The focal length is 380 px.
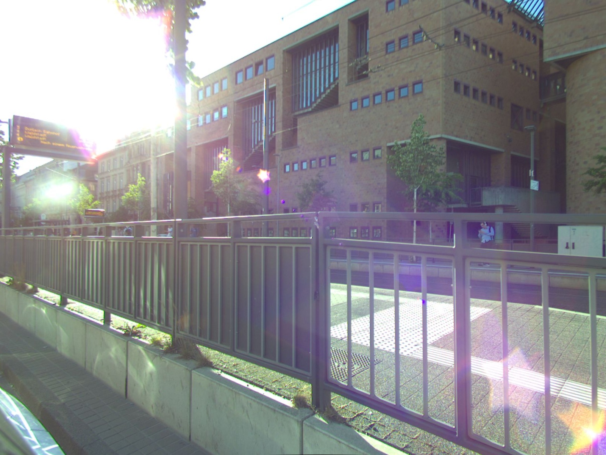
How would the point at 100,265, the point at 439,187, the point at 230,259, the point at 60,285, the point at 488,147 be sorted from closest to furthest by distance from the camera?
the point at 100,265, the point at 60,285, the point at 230,259, the point at 439,187, the point at 488,147

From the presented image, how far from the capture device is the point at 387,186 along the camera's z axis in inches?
1196

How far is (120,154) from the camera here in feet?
222

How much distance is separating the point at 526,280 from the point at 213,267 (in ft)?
38.7

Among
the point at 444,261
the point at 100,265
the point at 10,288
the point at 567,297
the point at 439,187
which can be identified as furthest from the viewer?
the point at 439,187

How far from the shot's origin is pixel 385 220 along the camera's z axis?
98.8 feet

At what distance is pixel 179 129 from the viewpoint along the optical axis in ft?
10.4

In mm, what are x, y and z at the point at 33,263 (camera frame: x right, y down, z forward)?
(-4004, 520, 5806)

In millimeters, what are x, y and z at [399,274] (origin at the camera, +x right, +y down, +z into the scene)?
(3224, 1521, 12498)

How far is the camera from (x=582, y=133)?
79.2 feet

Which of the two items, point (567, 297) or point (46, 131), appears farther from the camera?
point (46, 131)

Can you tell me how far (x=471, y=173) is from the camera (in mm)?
31174

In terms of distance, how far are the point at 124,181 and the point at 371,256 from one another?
6039 centimetres

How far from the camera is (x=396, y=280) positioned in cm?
1129

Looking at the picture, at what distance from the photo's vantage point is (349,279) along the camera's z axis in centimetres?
1156

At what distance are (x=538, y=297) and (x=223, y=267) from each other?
39.4ft

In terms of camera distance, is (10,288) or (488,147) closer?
(10,288)

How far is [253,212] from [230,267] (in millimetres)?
14394

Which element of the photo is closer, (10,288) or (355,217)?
(10,288)

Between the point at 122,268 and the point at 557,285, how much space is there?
10091 millimetres

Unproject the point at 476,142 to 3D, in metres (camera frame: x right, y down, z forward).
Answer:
(13.77, -6.56, 29.40)

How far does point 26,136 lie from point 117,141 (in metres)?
68.2

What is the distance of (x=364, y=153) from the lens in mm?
32825
